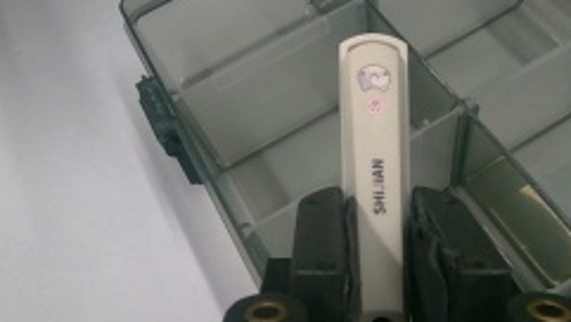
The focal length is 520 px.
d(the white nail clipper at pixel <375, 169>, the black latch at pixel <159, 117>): 0.085 m.
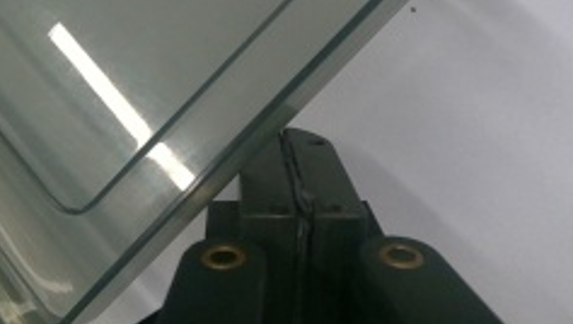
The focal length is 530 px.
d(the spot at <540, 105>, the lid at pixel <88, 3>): 0.104 m.
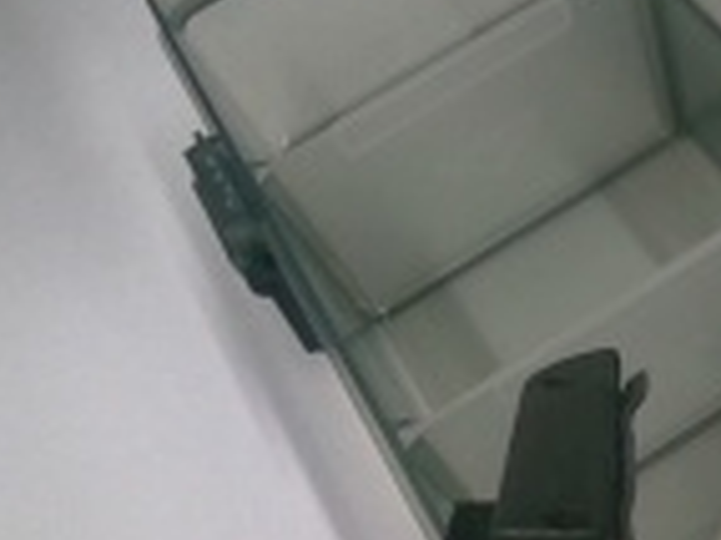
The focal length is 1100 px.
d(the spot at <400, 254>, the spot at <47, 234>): 0.083 m.
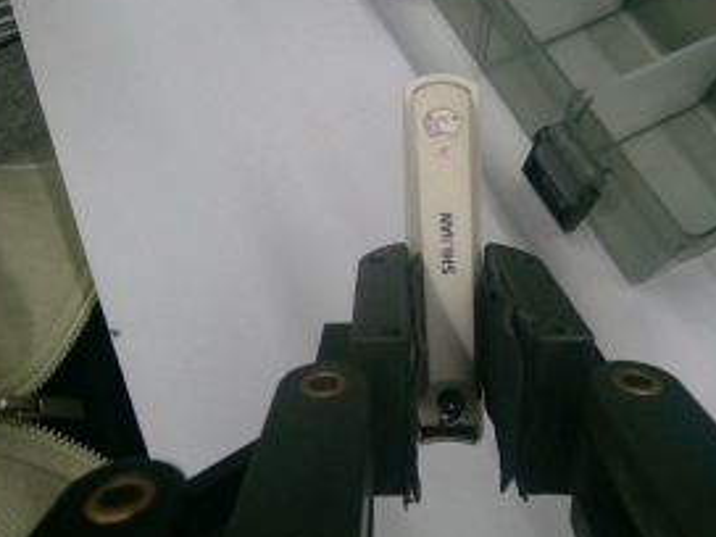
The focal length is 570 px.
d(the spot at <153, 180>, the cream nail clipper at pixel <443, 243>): 0.143 m.
